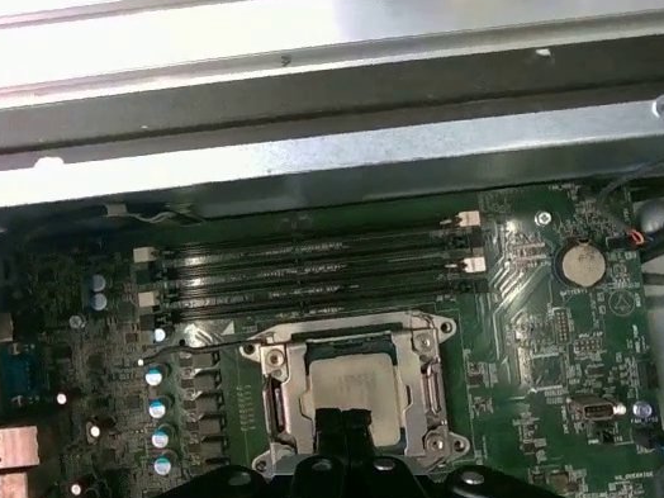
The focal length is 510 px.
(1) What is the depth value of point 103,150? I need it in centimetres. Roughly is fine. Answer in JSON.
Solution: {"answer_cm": 9}
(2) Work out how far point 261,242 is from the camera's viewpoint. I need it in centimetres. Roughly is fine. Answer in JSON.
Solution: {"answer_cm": 24}
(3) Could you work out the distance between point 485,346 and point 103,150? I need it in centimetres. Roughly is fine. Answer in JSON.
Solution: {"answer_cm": 20}
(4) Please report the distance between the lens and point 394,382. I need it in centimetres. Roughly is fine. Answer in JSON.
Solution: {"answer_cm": 23}
